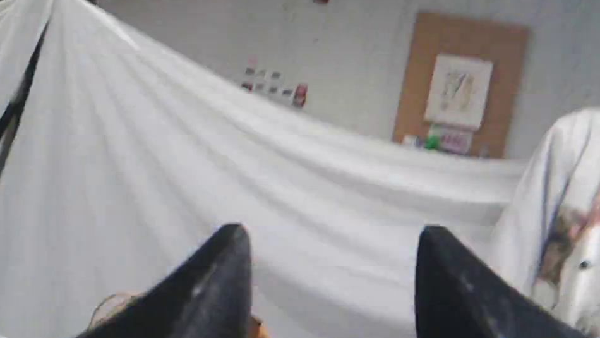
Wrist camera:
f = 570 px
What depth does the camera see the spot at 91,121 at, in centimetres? approximately 160 centimetres
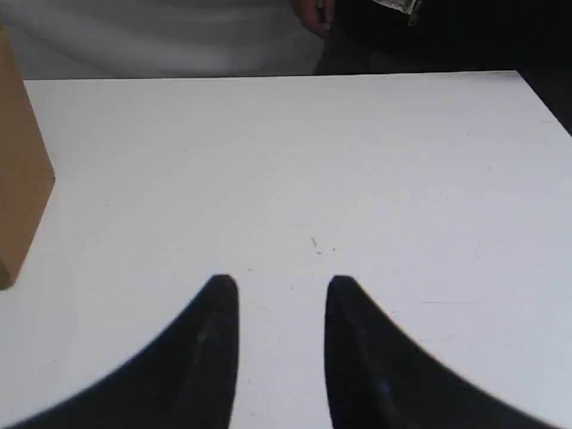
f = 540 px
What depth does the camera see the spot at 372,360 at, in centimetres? approximately 8 centimetres
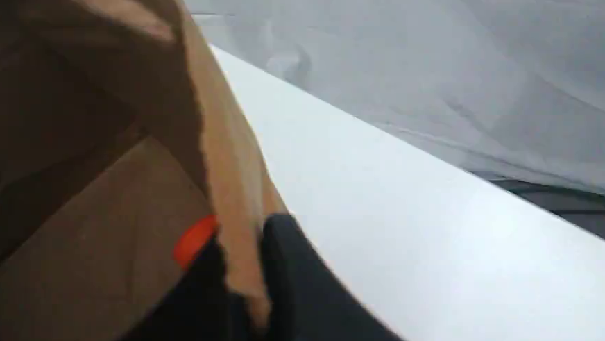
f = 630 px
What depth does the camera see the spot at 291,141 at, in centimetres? approximately 46 centimetres
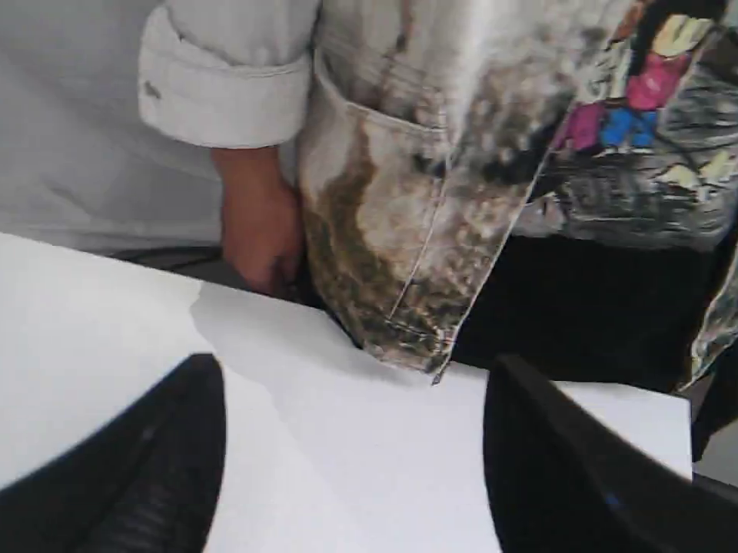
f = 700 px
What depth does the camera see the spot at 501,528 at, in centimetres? approximately 11 centimetres
